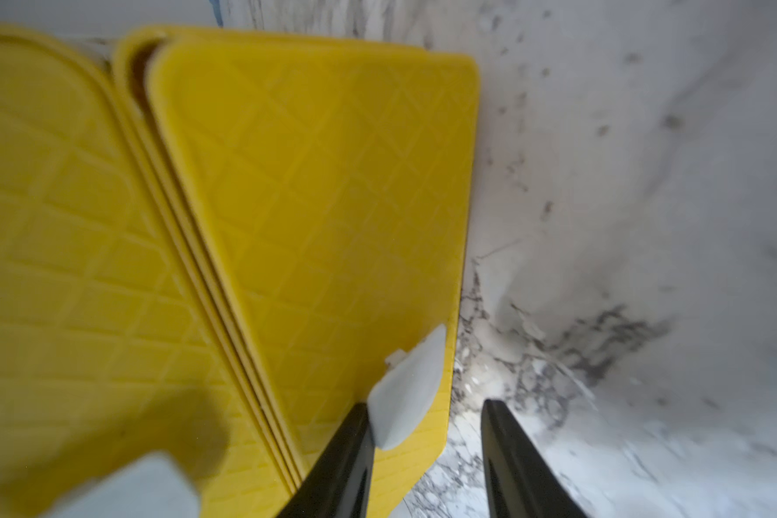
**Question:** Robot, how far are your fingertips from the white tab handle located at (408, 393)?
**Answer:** 0.9 centimetres, roughly.

